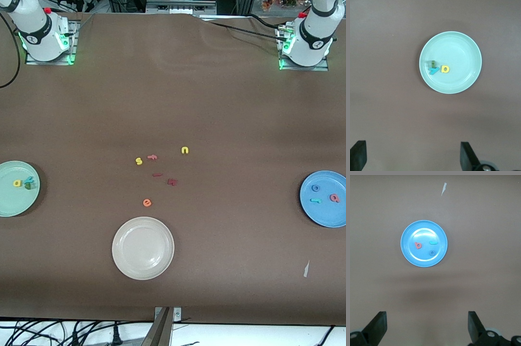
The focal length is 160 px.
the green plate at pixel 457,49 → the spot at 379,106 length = 335 millimetres
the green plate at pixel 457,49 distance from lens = 523 millimetres
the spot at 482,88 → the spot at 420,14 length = 317 millimetres
